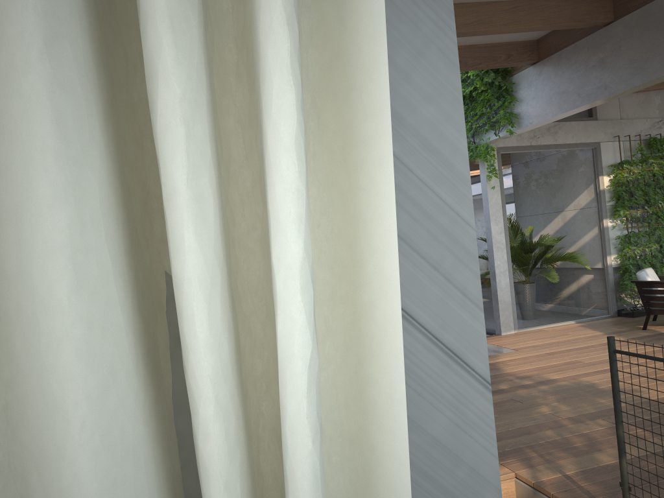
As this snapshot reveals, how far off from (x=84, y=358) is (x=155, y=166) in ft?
0.84

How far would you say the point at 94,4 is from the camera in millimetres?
576

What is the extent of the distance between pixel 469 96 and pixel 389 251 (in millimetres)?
7948

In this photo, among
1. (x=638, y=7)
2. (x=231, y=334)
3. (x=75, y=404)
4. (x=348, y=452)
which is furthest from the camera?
(x=638, y=7)

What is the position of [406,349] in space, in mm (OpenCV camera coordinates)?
(98, 133, 758)

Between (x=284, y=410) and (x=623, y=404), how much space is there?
186 inches

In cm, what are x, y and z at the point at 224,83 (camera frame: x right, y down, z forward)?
(-12, -18, 63)

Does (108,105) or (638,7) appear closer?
(108,105)

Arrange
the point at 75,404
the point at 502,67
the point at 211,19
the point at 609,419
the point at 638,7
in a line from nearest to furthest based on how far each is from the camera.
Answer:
1. the point at 75,404
2. the point at 211,19
3. the point at 609,419
4. the point at 638,7
5. the point at 502,67

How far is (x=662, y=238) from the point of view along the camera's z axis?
8.78m

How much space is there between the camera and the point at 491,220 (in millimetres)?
8100

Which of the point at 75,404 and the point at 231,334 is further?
the point at 231,334

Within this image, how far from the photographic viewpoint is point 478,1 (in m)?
5.24

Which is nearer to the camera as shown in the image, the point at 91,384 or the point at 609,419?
the point at 91,384

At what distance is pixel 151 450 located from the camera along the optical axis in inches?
22.0

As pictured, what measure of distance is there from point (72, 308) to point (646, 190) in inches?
377

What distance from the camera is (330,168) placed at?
0.66 meters

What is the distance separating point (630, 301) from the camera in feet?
29.2

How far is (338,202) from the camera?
65cm

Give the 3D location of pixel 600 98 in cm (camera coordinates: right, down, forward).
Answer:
(277, -155, 592)

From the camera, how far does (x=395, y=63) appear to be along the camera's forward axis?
76cm

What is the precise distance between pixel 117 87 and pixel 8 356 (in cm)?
30

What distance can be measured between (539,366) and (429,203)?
19.0ft
